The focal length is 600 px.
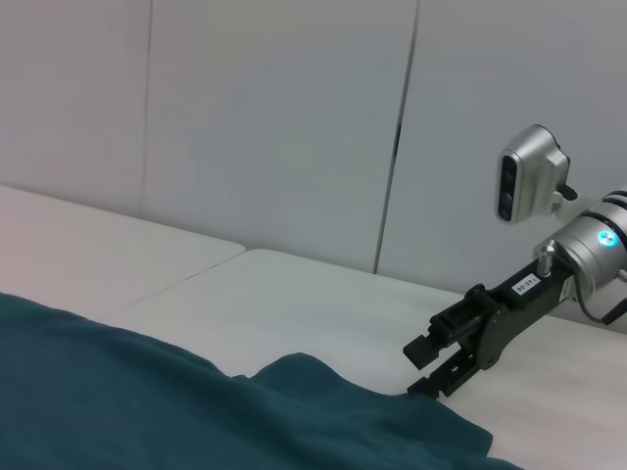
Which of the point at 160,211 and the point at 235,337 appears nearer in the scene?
the point at 235,337

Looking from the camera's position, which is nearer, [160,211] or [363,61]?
[363,61]

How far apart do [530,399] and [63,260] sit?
526 mm

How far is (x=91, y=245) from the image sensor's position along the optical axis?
0.777 metres

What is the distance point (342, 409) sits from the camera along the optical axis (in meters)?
0.452

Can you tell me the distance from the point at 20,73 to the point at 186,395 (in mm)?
731

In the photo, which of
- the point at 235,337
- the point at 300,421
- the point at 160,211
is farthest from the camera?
the point at 160,211

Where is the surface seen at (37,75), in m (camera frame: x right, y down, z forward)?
(-0.421, -0.255, 0.943)

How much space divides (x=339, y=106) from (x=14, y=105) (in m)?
0.547

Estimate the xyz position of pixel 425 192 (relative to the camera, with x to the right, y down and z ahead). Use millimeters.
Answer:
(154, -60, 776)

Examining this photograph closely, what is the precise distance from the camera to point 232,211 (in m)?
0.881

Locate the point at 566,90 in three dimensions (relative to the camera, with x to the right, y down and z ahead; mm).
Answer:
(299, -171, 695)

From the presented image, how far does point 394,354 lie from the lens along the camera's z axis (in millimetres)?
576

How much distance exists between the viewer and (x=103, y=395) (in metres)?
0.437

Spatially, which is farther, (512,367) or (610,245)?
(512,367)

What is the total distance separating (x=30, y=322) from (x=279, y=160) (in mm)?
410

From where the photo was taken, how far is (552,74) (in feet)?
2.286

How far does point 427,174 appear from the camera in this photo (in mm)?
771

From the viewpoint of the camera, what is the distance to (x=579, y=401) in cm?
53.0

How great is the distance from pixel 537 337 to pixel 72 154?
732 millimetres

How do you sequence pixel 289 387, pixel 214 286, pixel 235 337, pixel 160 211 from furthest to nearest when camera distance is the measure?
pixel 160 211
pixel 214 286
pixel 235 337
pixel 289 387

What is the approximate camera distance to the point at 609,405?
0.531m

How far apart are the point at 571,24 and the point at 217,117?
1.529 feet
